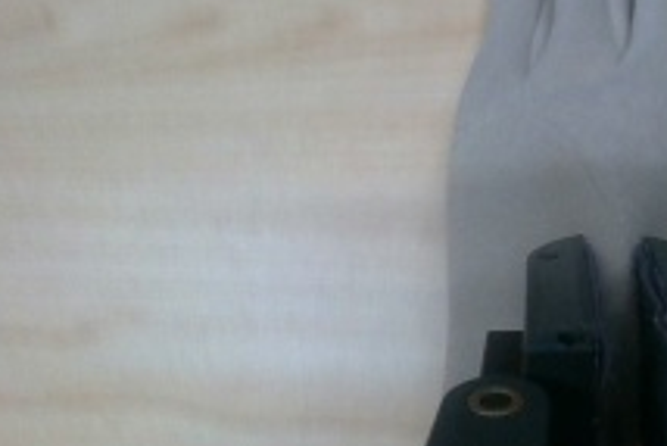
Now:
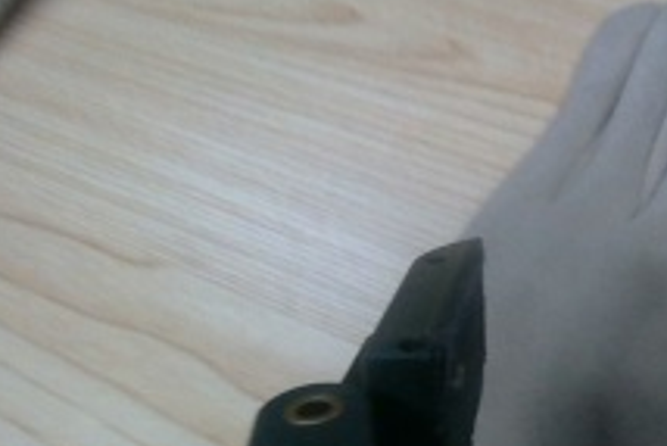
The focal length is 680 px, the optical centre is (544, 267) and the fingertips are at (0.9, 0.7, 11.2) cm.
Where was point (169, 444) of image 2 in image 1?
out of view
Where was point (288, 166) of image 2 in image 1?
[202, 188]
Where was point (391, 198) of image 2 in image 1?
[321, 181]
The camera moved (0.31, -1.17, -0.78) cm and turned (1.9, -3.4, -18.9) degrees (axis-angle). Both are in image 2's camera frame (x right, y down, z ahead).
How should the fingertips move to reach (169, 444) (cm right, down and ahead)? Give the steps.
Match in image 1: out of view, so can't triangulate
Depth by eye ~ 14.1 cm
Right of the camera = (x - centre x) * depth / focal length = (169 - 544) * 14.1 / 680 = -7.8 cm
Down from the camera = (y - centre y) * depth / focal length = (444 - 267) * 14.1 / 680 = 3.7 cm
From the fingertips = (right, down, depth) - fingertips = (-7.8, 3.7, 14.1) - (0.9, 0.7, 11.2) = (-8.7, 3.0, 2.9) cm
Between the fingers? no
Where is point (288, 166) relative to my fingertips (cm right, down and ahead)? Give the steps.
Match in image 1: (202, 188)
Lens distortion: small
Without the rotation = (202, 188) rotated by (-1.9, 3.4, 18.9) degrees = (291, 116)
Disparity in y = 116 - 166 = -50 px
Pixels from centre = 116 - 267 = -151 px
Depth = (focal length * move down - pixels from centre * move ahead) / disparity = (680 * (-1.17) - (-151) * (-0.78)) / (-50) = (-795.6 - 117.78) / (-50) = -913.38 / (-50) = 18.3 cm
Right of the camera = (x - centre x) * depth / focal length = (288 - 544) * 18.3 / 680 = -6.9 cm
Down from the camera = (y - centre y) * depth / focal length = (166 - 267) * 18.3 / 680 = -2.7 cm
From the fingertips = (right, down, depth) - fingertips = (-6.9, -2.7, 18.3) - (0.9, 0.7, 11.2) = (-7.8, -3.4, 7.1) cm
Between the fingers? no
